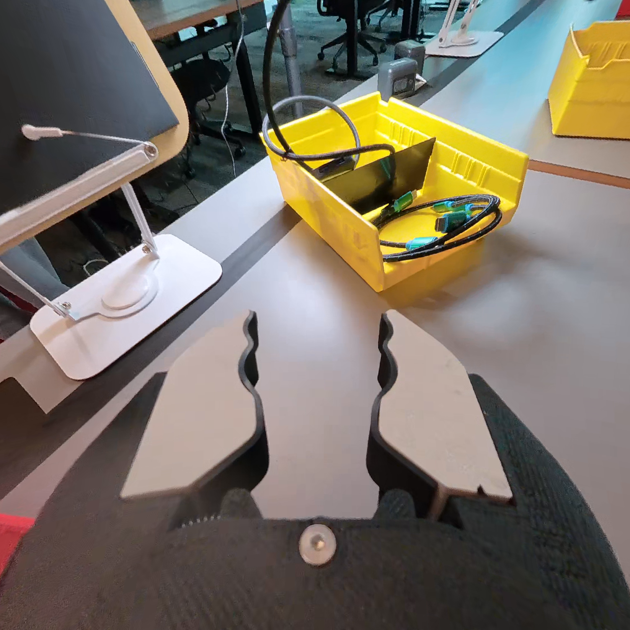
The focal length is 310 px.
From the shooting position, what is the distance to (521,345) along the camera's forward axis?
32.0 centimetres

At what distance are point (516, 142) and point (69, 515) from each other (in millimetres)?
723

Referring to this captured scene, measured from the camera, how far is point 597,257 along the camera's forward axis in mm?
382

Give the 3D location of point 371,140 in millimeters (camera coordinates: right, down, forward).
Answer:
(98, -295, 552)

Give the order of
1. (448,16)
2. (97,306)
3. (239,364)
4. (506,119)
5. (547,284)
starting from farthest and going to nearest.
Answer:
(448,16)
(506,119)
(97,306)
(547,284)
(239,364)

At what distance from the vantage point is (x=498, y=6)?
3.713 ft

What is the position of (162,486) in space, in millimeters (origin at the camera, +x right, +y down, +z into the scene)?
(-30, 35, 60)

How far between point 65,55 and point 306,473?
420 mm

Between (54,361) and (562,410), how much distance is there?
1.814ft

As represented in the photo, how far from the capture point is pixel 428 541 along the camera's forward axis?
0.156 ft

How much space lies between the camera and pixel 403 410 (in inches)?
3.05

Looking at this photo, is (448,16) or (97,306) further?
(448,16)

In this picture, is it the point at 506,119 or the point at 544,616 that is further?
the point at 506,119

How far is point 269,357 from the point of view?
0.346m

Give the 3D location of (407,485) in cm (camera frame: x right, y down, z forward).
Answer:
(2.0, 3.8, 6.5)

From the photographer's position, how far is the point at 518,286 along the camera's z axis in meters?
0.370

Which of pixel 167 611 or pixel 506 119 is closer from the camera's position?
pixel 167 611

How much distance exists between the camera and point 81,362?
14.41 inches

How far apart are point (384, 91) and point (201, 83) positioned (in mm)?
1649

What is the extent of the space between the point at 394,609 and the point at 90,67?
426mm

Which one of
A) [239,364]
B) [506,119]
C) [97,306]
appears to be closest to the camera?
[239,364]

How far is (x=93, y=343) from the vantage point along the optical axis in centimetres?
38.2

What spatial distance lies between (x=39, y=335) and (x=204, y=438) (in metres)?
0.464
